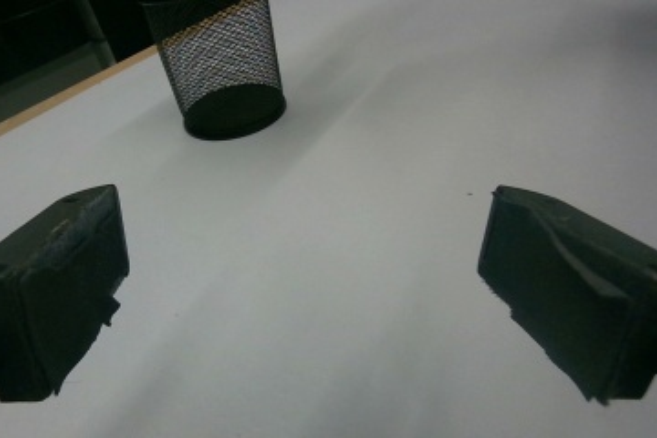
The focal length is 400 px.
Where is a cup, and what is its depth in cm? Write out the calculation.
Location: (219, 62)
Opposite edges: (166, 73), (276, 54)
Size in pixels = √((276 - 166)² + (73 - 54)²) = 112 px
True size ≈ 7.8 cm
Depth = focal length · true size / size in pixels = 400 · 7.8 / 112 = 27.9 cm
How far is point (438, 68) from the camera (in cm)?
32.5
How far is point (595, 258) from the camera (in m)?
0.07
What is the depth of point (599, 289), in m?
0.06
